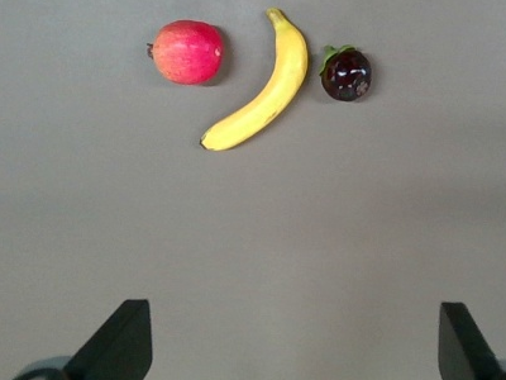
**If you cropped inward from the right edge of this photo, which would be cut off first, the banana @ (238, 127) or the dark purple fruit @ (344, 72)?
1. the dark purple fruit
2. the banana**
1

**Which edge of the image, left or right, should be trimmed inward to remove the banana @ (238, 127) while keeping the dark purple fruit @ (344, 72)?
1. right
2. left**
2

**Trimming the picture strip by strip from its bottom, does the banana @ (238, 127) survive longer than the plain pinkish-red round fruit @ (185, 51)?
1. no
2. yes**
1

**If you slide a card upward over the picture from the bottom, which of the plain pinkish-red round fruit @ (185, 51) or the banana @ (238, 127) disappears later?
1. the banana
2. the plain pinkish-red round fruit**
2

